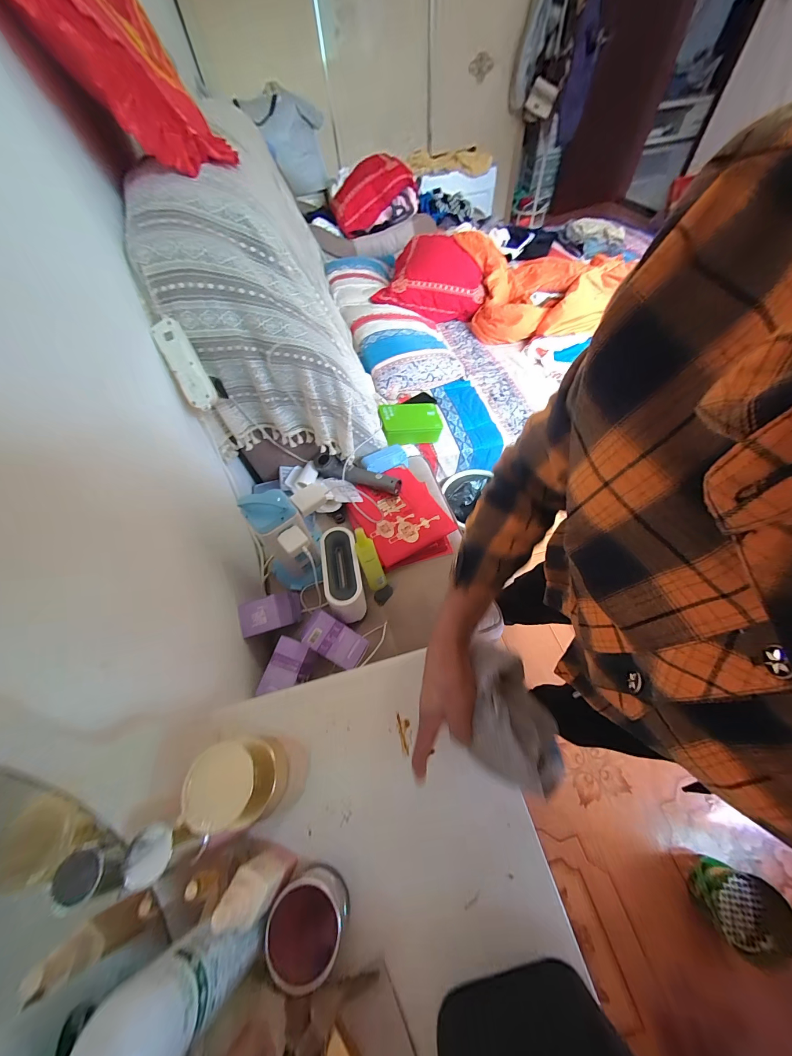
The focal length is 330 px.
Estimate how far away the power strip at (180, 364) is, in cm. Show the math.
Edges: (160, 319), (208, 410)
Physical size ≈ 21.6 cm
Size in the image = √((208 - 160)² + (410 - 319)²) = 103 px
Depth = focal length · physical size / size in the image = 330 · 21.6 / 103 = 69.2 cm
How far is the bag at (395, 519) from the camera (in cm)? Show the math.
Edges: (384, 476), (444, 551)
Physical size ≈ 28.0 cm
Size in the image = √((444 - 384)² + (551 - 476)²) = 96 px
Depth = focal length · physical size / size in the image = 330 · 28.0 / 96 = 96.2 cm
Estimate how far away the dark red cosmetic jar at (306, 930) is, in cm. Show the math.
Edges: (322, 864), (286, 995)
Physical size ≈ 14.4 cm
Size in the image = √((322 - 286)² + (995 - 864)²) = 136 px
Depth = focal length · physical size / size in the image = 330 · 14.4 / 136 = 34.9 cm
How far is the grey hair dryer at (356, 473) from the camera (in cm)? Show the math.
Edges: (313, 462), (401, 489)
Physical size ≈ 27.3 cm
Size in the image = √((401 - 313)² + (489 - 462)²) = 92 px
Depth = focal length · physical size / size in the image = 330 · 27.3 / 92 = 97.9 cm
